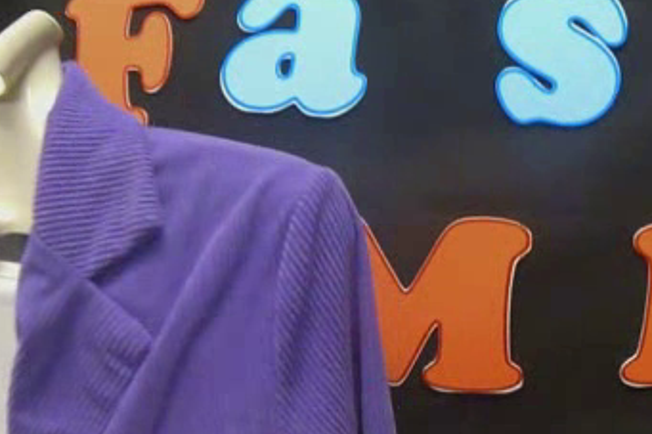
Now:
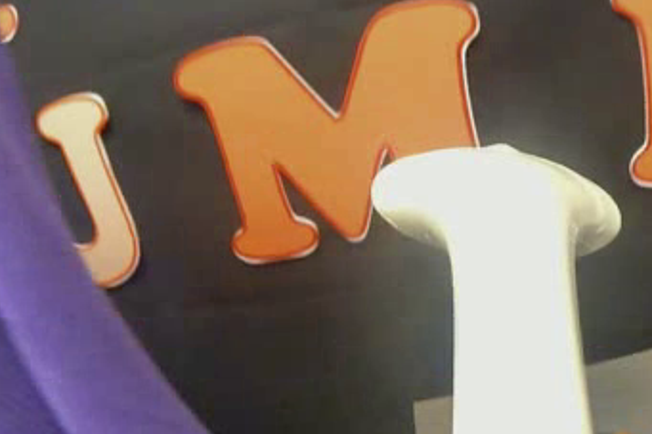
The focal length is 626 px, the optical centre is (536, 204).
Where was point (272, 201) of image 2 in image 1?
hidden
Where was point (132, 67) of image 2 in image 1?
hidden
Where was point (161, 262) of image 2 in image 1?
hidden
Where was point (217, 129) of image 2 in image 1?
hidden
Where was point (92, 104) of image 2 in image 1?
hidden
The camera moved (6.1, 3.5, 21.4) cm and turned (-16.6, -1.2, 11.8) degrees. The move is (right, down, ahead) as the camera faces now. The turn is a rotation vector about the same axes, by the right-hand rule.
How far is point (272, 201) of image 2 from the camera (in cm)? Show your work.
Same point in image 1: hidden, so can't triangulate
Estimated depth: about 73.0 cm
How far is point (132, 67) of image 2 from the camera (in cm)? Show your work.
Same point in image 1: hidden, so can't triangulate
Estimated depth: about 64.6 cm
